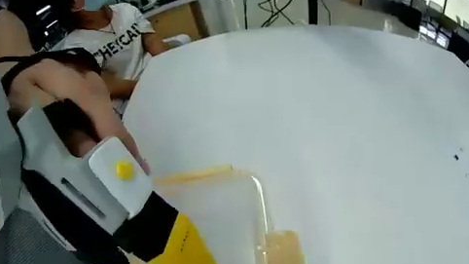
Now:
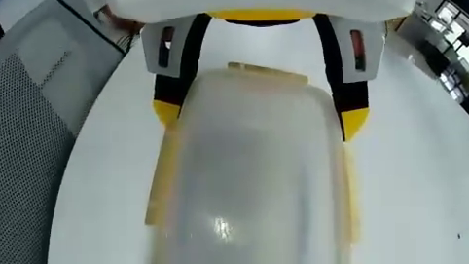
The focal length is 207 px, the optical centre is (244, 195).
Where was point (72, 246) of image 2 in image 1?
hidden
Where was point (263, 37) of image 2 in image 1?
[214, 68]
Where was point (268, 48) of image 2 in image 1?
[218, 75]
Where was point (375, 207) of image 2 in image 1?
[329, 154]
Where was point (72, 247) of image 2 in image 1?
hidden
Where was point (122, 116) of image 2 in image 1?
hidden
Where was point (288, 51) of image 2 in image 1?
[234, 70]
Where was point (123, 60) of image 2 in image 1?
[122, 121]
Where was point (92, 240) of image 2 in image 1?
hidden
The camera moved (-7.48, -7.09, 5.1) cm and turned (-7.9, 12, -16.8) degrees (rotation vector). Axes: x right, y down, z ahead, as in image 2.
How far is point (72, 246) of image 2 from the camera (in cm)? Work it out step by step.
Match in image 1: hidden, so can't triangulate
Estimated depth: about 14.3 cm
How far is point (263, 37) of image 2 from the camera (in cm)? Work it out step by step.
Match in image 1: (214, 68)
Lens distortion: too large to triangulate
Estimated depth: about 25.5 cm
